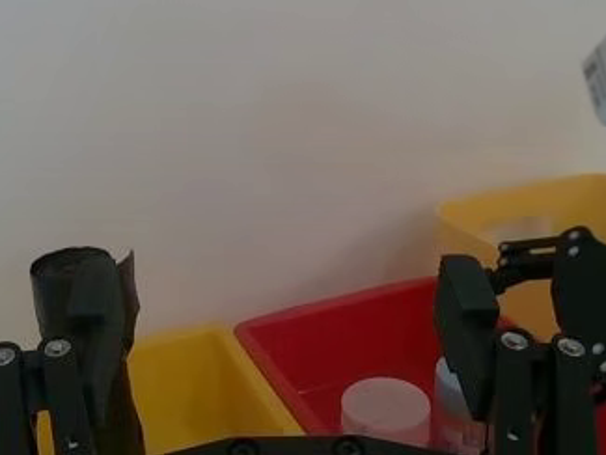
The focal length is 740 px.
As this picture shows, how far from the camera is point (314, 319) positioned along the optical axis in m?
0.569

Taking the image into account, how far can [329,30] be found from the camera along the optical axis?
53.0 cm

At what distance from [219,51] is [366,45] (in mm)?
117

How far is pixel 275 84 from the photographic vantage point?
20.79 inches

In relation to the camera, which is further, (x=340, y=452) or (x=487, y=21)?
(x=487, y=21)

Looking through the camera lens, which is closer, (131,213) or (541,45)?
(131,213)

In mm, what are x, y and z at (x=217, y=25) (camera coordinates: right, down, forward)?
(-58, -136, 490)

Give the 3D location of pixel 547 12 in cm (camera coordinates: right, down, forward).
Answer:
(19.8, -17.5, 60.7)

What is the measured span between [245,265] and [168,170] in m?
0.103

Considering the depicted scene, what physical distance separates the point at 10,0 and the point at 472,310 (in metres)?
0.372

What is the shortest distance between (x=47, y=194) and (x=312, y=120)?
0.201 metres

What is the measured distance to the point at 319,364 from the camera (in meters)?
0.584

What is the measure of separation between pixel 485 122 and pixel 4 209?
0.393 meters

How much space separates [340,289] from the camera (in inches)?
24.61

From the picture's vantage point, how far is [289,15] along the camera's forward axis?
1.676ft

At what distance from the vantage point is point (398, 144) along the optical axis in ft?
1.967

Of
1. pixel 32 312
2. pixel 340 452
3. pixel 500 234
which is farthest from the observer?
pixel 500 234

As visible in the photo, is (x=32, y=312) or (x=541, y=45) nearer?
(x=32, y=312)

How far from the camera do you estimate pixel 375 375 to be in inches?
24.15

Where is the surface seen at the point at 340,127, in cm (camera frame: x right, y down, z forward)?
(2.8, -7.7, 56.9)

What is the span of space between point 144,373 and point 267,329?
0.098m

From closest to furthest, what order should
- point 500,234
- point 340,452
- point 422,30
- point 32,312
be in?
point 340,452, point 32,312, point 422,30, point 500,234

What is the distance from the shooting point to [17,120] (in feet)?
1.495
